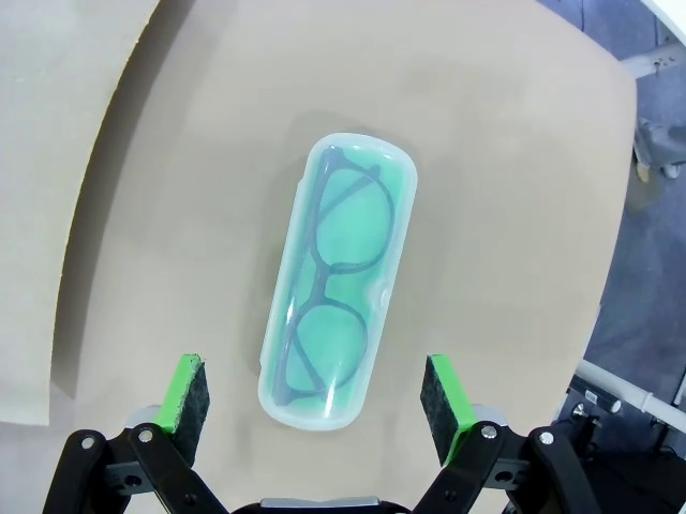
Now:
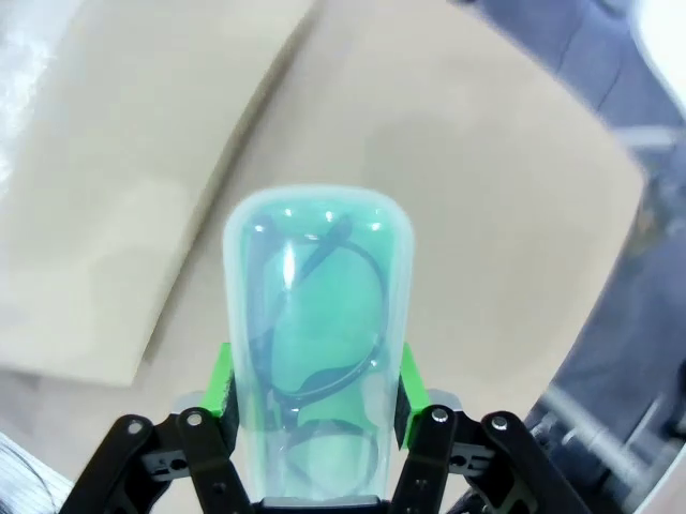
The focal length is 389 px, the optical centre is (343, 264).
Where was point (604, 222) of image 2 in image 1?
[602, 127]
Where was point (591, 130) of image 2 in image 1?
[554, 22]
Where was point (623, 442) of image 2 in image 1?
[671, 404]
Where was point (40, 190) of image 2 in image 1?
out of view
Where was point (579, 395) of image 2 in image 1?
[616, 366]
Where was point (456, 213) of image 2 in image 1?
[405, 139]
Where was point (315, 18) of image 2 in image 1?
out of view
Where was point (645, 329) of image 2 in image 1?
[669, 281]
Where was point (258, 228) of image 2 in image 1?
moved
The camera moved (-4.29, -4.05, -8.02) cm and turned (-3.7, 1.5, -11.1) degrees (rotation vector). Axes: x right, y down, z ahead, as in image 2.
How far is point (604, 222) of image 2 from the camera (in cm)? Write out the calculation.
In image 1: (602, 127)
Lens distortion: too large to triangulate
Depth ≈ 32.2 cm
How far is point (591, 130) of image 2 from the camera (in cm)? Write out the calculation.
In image 1: (554, 22)
Lens distortion: too large to triangulate
Depth ≈ 30.1 cm
